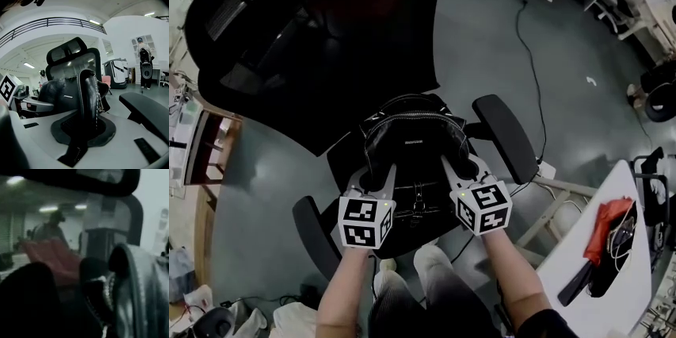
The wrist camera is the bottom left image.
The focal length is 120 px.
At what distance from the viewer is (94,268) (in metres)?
0.296

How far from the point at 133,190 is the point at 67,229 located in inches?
8.63

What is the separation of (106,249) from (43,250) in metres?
0.148

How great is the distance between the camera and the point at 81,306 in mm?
273

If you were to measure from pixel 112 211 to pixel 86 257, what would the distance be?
0.158 metres

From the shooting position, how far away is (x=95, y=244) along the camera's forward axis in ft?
1.043

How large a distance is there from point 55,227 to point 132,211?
0.243m

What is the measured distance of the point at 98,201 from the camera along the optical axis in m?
0.347

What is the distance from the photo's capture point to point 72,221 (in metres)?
0.312

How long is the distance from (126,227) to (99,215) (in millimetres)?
90

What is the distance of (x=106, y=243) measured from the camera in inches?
12.94

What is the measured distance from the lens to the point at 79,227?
1.035 feet

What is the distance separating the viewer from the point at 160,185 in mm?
2278

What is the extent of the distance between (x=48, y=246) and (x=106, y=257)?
0.140 m

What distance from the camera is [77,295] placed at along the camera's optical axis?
0.900ft

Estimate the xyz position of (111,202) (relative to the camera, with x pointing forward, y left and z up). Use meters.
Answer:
(0.357, -0.067, 0.149)

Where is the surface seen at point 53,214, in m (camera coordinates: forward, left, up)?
(0.297, 0.071, 0.087)

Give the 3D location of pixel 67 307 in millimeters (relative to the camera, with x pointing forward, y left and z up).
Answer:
(262, 43, -112)
